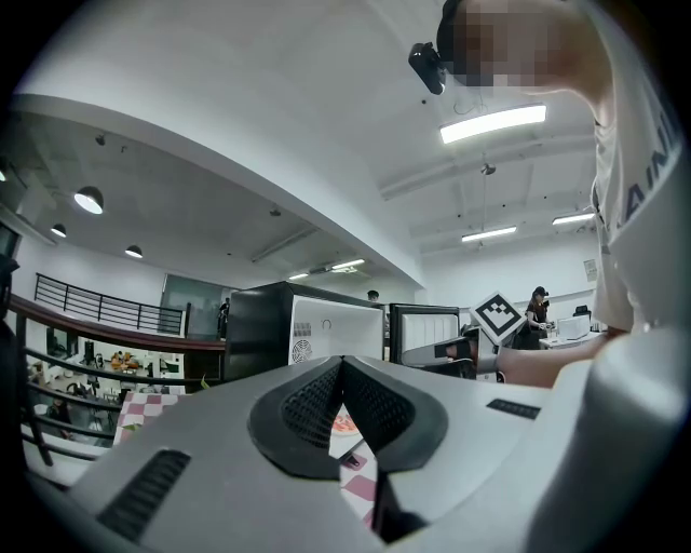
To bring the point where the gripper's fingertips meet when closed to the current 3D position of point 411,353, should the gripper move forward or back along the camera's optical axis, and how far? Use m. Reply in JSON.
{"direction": "forward", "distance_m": 0.113}

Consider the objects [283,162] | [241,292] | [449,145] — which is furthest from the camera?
[449,145]

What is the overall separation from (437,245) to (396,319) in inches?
176.33

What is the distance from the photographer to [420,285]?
413.4 centimetres

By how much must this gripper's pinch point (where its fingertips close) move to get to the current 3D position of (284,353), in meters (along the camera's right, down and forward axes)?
(-0.102, 0.072, 0.137)

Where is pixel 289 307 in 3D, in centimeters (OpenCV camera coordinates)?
(-8.8, 5.1, 27.0)

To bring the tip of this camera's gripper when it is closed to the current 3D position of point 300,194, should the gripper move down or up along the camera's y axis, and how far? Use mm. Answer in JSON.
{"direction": "up", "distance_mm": 783}

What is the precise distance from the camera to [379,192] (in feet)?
8.951

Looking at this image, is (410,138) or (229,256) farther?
(229,256)

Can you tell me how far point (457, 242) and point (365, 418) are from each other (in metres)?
4.948

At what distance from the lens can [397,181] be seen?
2.546 m

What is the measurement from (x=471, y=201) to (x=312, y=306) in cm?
385.8

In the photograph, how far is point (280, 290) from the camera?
27.0 cm

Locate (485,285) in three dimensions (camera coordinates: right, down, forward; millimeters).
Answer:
(3708, 205, 3410)

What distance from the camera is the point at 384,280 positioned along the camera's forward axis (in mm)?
5038

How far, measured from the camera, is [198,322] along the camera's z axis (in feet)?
11.732

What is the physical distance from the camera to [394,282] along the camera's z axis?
4873mm

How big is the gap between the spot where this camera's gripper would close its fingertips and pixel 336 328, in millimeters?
556

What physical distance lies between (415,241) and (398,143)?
2.504 m

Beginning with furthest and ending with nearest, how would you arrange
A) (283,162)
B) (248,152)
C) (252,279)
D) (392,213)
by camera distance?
1. (252,279)
2. (392,213)
3. (283,162)
4. (248,152)

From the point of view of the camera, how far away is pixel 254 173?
99.3 centimetres

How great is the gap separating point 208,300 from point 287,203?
4.385 m

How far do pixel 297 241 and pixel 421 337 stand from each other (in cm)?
382.8

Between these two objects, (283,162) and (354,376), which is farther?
(283,162)

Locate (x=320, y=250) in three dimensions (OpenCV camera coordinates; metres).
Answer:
(-0.602, -0.784, 4.546)

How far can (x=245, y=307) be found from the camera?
358 mm

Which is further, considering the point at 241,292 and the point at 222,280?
the point at 222,280
